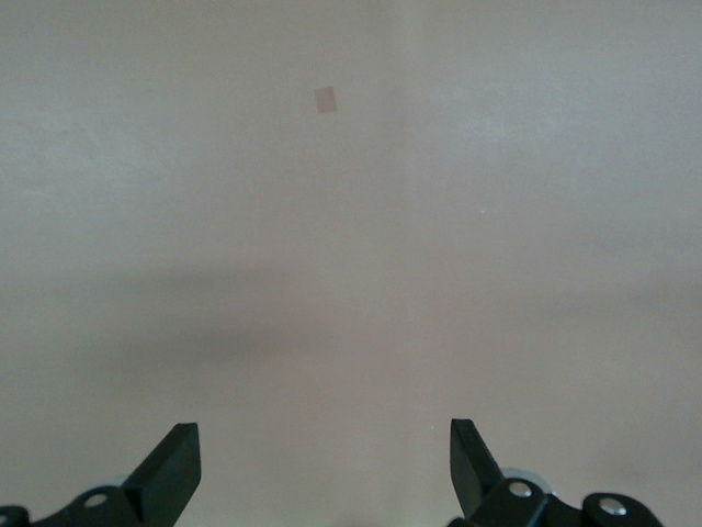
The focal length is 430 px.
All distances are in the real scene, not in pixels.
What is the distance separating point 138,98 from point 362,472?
0.597 meters

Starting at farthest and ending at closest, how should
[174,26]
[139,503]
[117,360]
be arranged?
1. [117,360]
2. [174,26]
3. [139,503]

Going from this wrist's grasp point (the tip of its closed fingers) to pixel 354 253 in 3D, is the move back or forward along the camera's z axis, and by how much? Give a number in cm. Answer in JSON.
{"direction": "forward", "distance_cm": 39.9}

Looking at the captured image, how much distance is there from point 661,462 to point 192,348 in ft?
2.337

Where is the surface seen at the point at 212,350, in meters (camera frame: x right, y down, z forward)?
(-0.198, 0.115, 0.591)

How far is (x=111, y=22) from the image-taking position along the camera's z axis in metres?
0.502

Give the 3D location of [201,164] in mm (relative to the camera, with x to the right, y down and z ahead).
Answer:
(-194, -132, 538)

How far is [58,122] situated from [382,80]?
0.406m

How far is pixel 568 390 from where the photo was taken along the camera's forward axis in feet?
1.994

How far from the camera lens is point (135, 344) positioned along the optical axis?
58.8 centimetres

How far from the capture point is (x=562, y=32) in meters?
0.508

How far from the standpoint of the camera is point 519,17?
504 millimetres

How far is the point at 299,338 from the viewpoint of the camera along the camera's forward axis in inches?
23.17

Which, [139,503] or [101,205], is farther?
[101,205]

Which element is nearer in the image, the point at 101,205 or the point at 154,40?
the point at 154,40

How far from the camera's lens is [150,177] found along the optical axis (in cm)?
54.1

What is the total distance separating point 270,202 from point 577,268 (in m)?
0.418

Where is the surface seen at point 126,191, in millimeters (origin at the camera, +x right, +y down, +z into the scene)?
(-293, -99, 544)

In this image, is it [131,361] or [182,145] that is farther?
[131,361]

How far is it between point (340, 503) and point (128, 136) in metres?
0.597

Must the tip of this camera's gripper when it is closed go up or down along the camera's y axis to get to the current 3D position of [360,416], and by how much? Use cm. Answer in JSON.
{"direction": "down", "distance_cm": 15.2}

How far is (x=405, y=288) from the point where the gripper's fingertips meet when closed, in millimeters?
419

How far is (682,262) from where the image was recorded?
0.569 metres

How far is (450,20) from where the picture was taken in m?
0.504

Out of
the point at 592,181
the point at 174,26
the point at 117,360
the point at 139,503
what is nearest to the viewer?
the point at 139,503

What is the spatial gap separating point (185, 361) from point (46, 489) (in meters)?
0.304

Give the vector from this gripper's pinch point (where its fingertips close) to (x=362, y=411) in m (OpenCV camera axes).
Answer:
(0.022, 0.144, 0.448)
